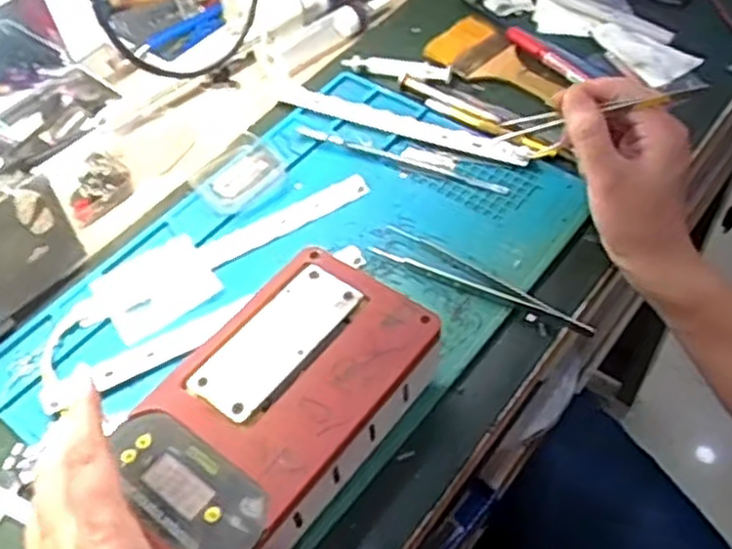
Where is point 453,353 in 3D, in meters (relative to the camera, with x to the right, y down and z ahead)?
(0.053, 0.048, 0.465)

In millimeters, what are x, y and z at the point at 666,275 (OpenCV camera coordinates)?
(184, 1, 467)

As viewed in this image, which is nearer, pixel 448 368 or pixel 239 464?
pixel 239 464

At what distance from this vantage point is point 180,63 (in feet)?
2.200

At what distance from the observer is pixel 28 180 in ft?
1.559

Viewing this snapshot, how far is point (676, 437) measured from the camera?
3.999ft

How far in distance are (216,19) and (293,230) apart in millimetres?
269

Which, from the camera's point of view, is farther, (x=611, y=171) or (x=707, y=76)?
(x=707, y=76)

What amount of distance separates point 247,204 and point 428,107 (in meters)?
0.168

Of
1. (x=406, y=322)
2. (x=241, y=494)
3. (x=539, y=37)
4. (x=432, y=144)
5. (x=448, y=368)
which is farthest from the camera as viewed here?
(x=539, y=37)

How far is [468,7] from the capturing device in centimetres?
68.7

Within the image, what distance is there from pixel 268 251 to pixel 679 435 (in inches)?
37.00

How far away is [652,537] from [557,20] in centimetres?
43.7

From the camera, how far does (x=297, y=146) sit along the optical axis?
1.939ft

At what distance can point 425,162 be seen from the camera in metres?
0.571

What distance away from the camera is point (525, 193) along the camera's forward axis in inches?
21.32

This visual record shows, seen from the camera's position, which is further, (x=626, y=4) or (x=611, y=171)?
(x=626, y=4)

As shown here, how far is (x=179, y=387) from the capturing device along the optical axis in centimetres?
40.0

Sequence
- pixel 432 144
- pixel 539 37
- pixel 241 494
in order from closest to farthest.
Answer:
pixel 241 494
pixel 432 144
pixel 539 37

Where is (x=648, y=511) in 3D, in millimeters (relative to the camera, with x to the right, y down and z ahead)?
(229, 192, 616)

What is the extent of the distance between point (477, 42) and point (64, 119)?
1.142ft

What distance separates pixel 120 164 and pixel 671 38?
1.472ft

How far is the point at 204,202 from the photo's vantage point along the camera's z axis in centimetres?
55.2
